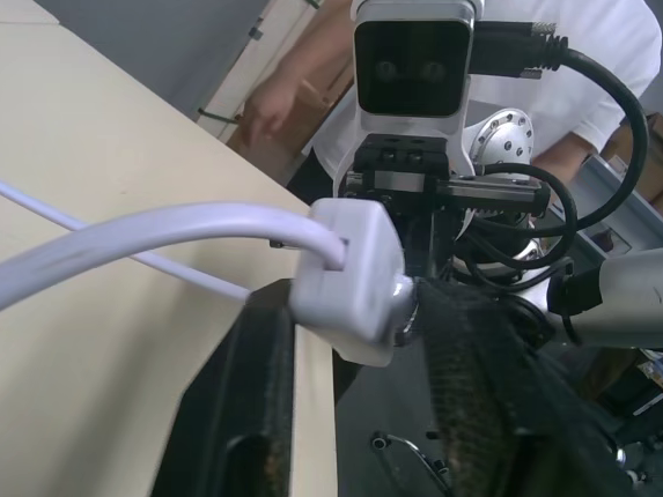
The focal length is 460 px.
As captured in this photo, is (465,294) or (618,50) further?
(618,50)

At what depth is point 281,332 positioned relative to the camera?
3.20 inches

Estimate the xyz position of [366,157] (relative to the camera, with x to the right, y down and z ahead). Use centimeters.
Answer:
(1.4, -3.6, 18.3)

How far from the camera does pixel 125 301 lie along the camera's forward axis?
0.265m

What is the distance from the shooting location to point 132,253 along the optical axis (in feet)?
0.205

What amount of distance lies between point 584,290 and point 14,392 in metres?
0.330

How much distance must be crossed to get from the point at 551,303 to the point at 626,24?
0.785 m

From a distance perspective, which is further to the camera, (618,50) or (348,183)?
(618,50)

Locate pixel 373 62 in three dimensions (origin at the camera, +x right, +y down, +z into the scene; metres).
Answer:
(0.015, -0.068, 0.167)

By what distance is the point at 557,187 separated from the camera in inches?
9.66

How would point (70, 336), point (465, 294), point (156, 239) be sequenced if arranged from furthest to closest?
point (70, 336) → point (465, 294) → point (156, 239)

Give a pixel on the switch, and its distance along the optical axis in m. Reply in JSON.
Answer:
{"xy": [353, 280], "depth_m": 0.081}

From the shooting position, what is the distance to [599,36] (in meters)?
0.835

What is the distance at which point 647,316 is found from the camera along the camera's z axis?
0.938ft

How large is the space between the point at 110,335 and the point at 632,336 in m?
0.319

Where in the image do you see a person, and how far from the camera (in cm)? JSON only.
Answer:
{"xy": [609, 30], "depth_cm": 83.4}

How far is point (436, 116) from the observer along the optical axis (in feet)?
0.585

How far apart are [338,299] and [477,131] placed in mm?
234

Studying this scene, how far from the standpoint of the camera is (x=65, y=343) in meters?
0.219
